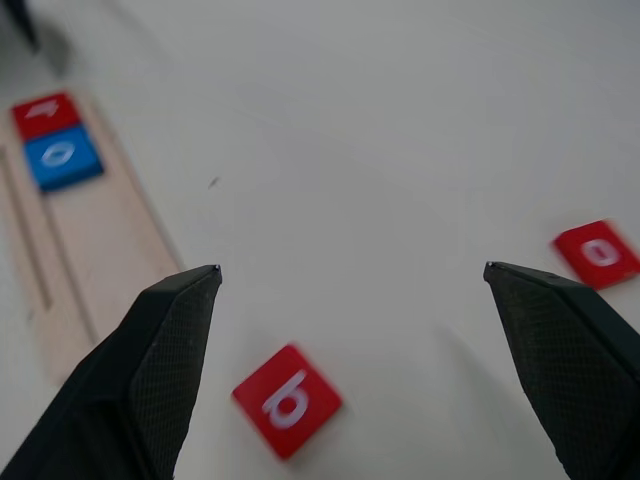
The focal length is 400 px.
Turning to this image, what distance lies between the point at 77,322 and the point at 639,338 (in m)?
0.174

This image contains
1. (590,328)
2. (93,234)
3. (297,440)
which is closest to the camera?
(590,328)

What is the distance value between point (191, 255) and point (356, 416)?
0.098 meters

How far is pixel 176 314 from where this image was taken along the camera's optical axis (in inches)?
2.92

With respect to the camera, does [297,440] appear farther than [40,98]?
No

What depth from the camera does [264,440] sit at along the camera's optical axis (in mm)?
140

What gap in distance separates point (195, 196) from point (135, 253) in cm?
4.1

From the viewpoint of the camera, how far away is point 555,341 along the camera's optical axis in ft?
0.246

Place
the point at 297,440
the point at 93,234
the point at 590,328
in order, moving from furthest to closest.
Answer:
the point at 93,234 > the point at 297,440 > the point at 590,328

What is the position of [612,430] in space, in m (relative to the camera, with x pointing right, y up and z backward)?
(0.046, -0.030, -0.061)

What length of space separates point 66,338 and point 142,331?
111 mm

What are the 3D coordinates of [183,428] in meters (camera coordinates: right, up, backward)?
(-0.025, -0.036, -0.076)

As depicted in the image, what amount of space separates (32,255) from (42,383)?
5.6cm

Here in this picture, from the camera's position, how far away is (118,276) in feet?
0.551

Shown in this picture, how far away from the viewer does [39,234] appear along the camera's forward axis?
0.575 feet

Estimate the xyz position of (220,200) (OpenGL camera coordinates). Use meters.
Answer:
(-0.047, 0.020, -0.196)

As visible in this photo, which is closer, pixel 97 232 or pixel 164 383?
pixel 164 383

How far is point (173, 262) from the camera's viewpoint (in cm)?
17.5

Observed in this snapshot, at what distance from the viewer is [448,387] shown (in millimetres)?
146

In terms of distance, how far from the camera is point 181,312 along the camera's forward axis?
0.251 feet

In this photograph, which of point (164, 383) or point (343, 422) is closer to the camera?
point (164, 383)

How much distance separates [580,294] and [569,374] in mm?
15

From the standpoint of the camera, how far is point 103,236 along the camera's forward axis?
178 mm
